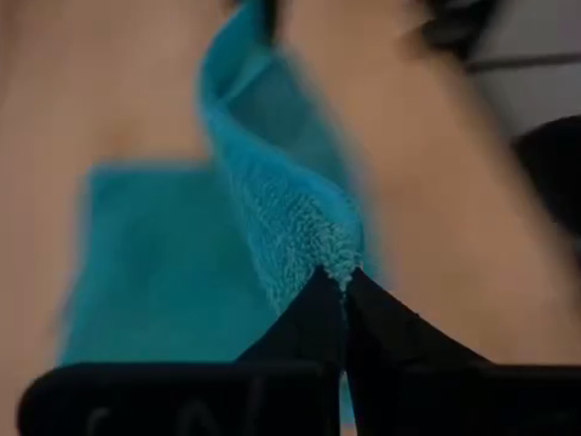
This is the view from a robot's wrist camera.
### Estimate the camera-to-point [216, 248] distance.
Depth: 22.7cm.

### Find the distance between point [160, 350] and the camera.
It's 19.6cm away.

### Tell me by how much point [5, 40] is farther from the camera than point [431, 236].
Point [5, 40] sits 7.2cm further back.

